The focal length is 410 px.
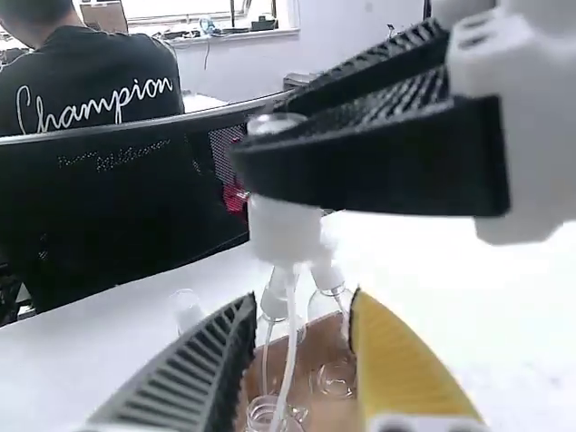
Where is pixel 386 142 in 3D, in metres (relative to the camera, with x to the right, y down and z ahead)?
(0.021, -0.016, 0.088)

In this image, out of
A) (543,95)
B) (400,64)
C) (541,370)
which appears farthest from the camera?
(541,370)

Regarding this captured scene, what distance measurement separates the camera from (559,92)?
7.7 cm

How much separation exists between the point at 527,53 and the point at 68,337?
1.315 ft

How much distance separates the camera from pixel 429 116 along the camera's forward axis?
8.2cm

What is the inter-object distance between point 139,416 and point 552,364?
36.4 cm

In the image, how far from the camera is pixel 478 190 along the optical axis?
0.088 m

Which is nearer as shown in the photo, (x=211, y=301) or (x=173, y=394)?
(x=173, y=394)

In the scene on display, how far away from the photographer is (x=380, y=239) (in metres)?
0.480

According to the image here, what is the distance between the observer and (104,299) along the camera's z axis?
1.327ft

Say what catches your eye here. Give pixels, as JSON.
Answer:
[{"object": "black mesh-backed chair", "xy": [125, 199]}]

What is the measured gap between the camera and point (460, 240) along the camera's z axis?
1.553 feet

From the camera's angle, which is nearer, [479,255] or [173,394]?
[173,394]

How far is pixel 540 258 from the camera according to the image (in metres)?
0.446

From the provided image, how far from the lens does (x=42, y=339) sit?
0.364 m

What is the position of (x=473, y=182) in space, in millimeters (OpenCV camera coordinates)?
(39, -7, 87)

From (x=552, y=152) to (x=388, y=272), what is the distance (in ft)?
1.170

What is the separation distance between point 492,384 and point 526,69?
0.315m
